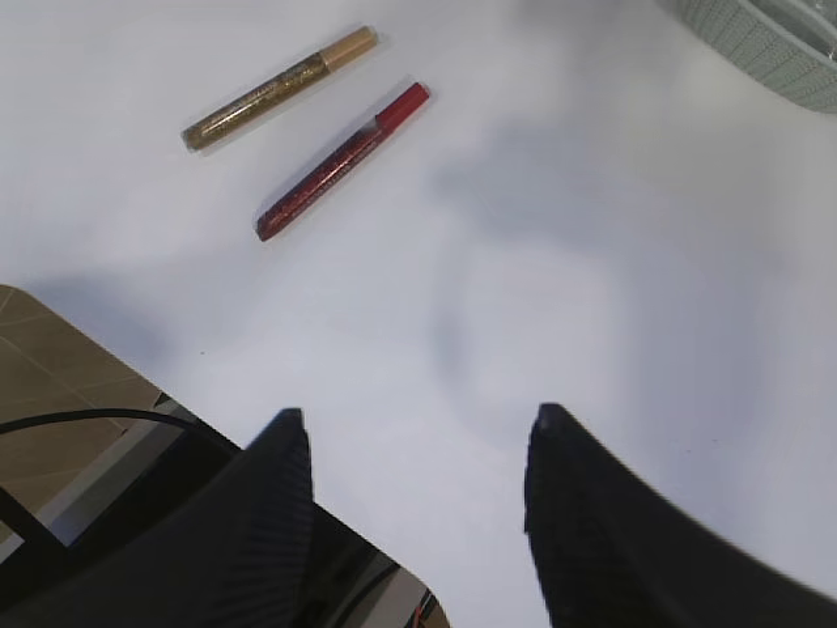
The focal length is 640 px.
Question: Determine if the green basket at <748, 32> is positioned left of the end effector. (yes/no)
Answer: no

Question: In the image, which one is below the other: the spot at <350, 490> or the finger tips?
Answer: the spot at <350, 490>

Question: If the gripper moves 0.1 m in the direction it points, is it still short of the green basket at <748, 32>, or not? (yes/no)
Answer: yes

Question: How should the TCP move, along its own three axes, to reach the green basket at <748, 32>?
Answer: 0.160 m to the right, 0.058 m up, 0.220 m forward

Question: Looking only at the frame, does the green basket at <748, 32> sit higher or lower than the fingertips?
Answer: higher

